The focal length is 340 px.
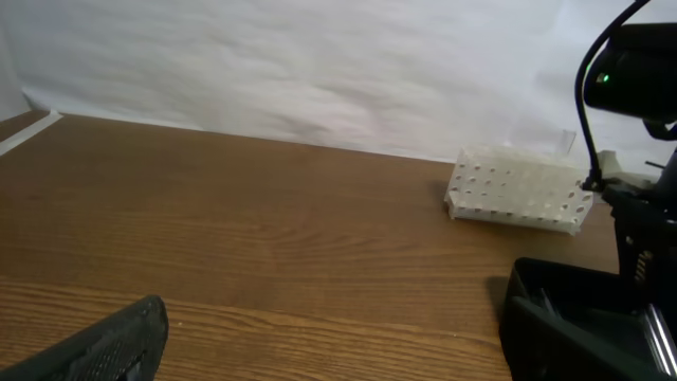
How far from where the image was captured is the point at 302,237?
0.41 meters

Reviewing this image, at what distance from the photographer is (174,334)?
280mm

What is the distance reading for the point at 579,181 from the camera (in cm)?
43.9

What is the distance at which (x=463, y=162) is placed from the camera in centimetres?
46.3

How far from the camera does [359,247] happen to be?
15.92 inches

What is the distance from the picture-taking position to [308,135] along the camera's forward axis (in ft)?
2.10

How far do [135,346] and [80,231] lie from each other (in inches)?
14.50

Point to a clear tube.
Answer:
[564,145]

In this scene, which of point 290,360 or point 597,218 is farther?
point 597,218

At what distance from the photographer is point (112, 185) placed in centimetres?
45.8

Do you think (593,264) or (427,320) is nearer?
(427,320)

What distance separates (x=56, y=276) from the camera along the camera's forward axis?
0.32 m

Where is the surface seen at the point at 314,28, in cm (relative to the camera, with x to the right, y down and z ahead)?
(-2.6, -26.4, 55.2)

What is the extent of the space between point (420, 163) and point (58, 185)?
554mm

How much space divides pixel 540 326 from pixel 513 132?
0.62 metres

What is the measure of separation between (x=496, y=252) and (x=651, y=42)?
0.25 m

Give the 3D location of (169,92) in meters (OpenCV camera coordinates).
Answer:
(-0.293, -0.180, 0.619)

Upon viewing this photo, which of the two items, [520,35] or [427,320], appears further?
[520,35]
